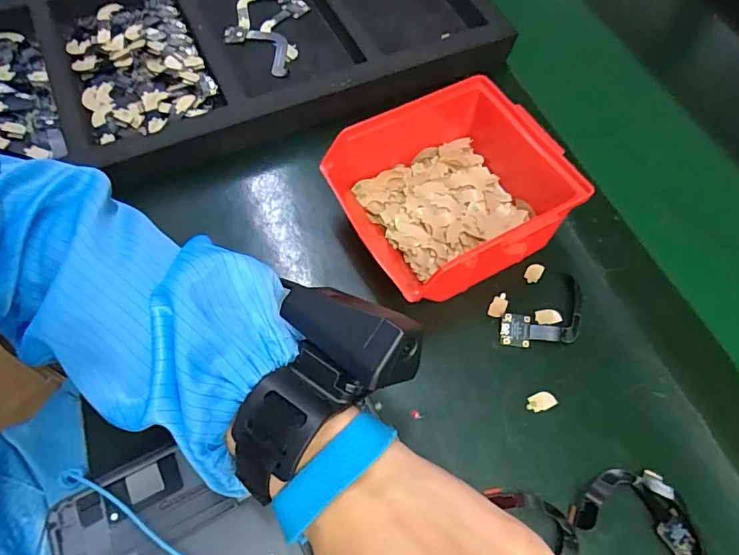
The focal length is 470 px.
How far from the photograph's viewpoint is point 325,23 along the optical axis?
0.44m

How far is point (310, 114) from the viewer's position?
0.37 meters

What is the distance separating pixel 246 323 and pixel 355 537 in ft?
0.34

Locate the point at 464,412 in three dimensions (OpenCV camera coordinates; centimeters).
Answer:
(5.9, 8.3, 29.2)

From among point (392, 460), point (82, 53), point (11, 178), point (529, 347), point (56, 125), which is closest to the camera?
point (392, 460)

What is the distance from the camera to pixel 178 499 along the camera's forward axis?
0.24 meters

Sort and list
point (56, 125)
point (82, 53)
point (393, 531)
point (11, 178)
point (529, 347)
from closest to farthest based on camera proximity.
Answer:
point (393, 531), point (11, 178), point (529, 347), point (56, 125), point (82, 53)

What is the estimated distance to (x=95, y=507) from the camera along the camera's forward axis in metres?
0.24

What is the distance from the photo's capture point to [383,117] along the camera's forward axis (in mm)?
308

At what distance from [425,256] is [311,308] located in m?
0.12

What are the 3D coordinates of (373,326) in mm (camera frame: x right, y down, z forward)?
(2, 22, 210)

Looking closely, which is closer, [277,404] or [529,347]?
[277,404]

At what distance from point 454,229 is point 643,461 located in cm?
18.5

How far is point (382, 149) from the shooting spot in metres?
0.34

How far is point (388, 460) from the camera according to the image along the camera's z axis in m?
0.21

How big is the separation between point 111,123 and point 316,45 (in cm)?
18.6

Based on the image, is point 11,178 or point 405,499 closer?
point 405,499

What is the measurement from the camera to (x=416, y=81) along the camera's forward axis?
388 millimetres

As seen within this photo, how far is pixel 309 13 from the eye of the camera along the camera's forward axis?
17.49 inches

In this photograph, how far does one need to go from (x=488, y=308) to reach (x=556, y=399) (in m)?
0.07

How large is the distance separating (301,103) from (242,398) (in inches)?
9.64

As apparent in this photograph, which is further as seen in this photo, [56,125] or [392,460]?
[56,125]

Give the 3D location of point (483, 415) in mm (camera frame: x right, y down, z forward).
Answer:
(70, 85, 291)
